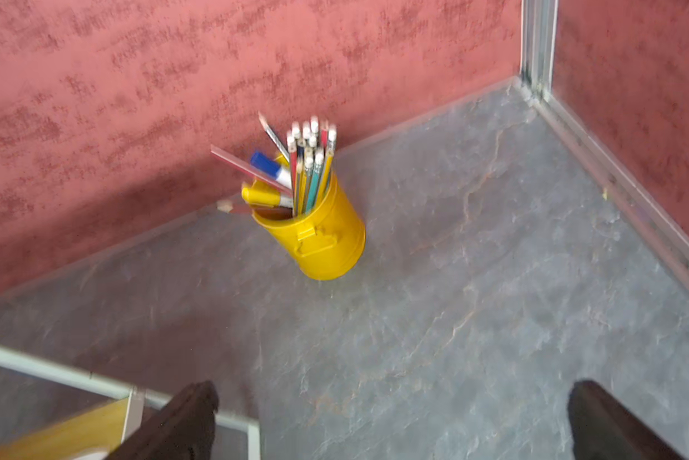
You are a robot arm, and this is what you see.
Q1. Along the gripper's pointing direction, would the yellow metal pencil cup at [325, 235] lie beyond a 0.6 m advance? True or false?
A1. false

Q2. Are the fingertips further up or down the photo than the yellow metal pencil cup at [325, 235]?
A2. In the photo, the fingertips appear further down.

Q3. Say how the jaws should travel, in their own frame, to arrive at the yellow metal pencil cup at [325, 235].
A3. Go 64 mm to the left, 117 mm down and 257 mm forward.

